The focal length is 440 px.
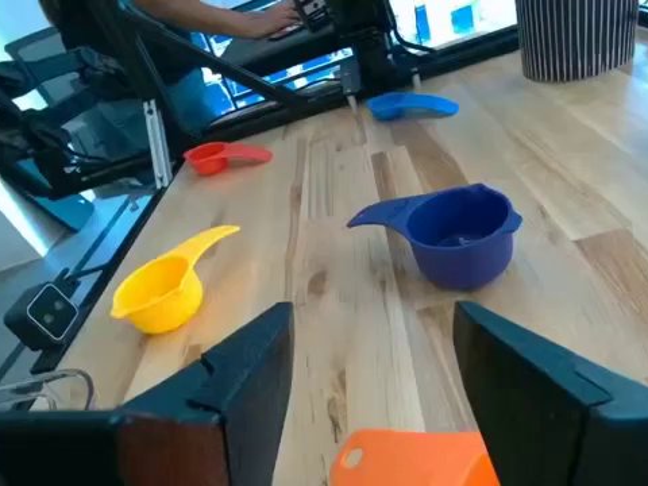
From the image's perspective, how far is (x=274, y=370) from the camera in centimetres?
8.2

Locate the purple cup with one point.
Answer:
[450, 236]

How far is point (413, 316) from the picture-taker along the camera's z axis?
12.19 inches

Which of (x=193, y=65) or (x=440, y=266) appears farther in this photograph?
(x=193, y=65)

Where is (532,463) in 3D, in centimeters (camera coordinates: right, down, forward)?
(3.5, 3.7, 7.1)

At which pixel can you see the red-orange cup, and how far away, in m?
(417, 456), 0.175 m

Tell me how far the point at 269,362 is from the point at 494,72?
0.67 metres

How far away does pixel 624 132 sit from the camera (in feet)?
1.32

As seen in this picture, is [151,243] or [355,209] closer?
[355,209]

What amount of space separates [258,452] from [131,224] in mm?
648

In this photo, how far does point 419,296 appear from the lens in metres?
0.32

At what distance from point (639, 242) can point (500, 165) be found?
16.1 centimetres

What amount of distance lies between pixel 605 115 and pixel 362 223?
29.6cm

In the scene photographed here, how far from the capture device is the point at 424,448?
6.92 inches

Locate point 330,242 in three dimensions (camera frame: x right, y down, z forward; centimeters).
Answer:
(0.6, -0.1, 42.0)

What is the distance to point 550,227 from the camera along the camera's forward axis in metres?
0.34

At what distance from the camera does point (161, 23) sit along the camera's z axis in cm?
74.5

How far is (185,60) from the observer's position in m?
0.76
